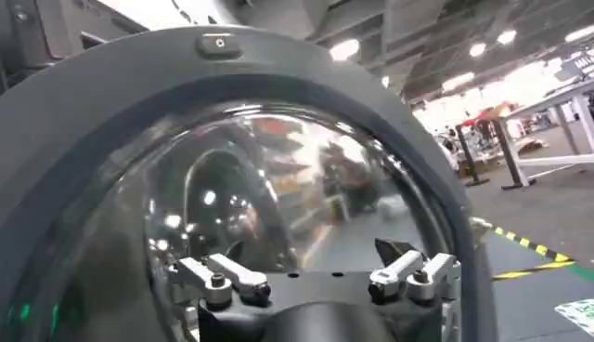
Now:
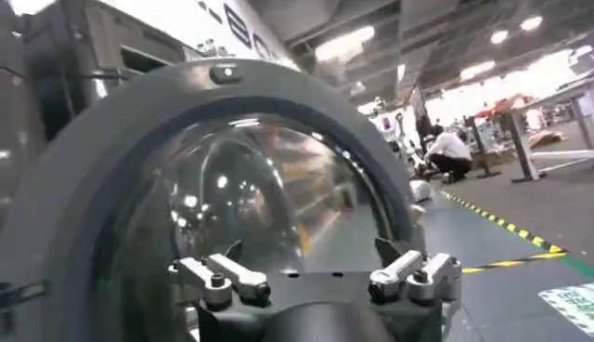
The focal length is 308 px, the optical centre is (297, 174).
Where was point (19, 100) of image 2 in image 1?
out of view
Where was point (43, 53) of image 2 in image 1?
out of view
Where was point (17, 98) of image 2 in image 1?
out of view
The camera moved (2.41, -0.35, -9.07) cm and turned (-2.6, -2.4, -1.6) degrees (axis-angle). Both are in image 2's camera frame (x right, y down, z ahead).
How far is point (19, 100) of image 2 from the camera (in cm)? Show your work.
In image 1: out of view, so can't triangulate
Depth by eye ≈ 37.5 cm
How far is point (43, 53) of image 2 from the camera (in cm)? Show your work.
In image 1: out of view, so can't triangulate
Depth by eye ≈ 44.0 cm
